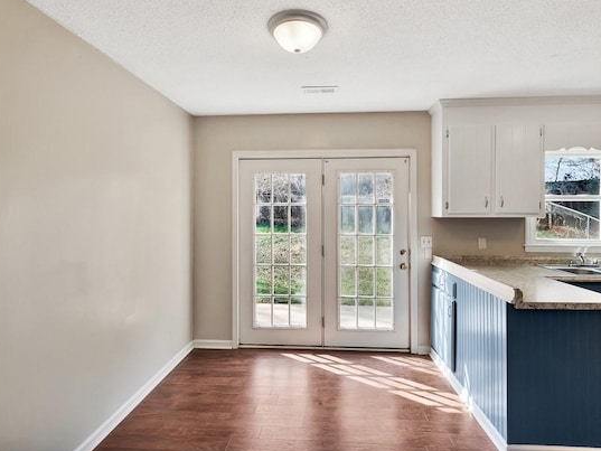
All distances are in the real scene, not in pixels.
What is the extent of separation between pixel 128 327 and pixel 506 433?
2.41m

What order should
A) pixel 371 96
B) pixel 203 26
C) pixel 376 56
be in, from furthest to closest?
pixel 371 96 → pixel 376 56 → pixel 203 26

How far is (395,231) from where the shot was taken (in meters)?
3.57

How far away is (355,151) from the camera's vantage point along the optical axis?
3.55 m

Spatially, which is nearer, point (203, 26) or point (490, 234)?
point (203, 26)

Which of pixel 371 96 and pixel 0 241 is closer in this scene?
pixel 0 241

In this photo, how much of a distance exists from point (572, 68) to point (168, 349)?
3.77m

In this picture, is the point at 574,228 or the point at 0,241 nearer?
the point at 0,241

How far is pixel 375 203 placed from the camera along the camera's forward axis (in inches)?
141

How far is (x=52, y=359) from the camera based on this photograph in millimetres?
1833

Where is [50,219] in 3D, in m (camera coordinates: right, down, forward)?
(-1.23, -0.03, 1.81)

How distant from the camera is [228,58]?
2.31 meters

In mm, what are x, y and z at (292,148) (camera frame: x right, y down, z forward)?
(-78, -775, 3619)

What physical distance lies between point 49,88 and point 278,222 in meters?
2.23

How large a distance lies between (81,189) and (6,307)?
0.72 m

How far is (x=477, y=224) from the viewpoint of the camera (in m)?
3.42

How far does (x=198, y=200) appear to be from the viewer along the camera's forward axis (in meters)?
3.73

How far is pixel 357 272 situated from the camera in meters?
3.61

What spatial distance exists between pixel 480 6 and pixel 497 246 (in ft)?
7.67

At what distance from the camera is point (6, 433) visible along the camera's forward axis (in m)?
1.57

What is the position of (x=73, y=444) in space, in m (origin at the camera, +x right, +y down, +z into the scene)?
(-1.23, 1.19, 1.99)

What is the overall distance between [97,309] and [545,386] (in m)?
2.57

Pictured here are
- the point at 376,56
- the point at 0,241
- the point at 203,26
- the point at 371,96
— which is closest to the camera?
the point at 0,241
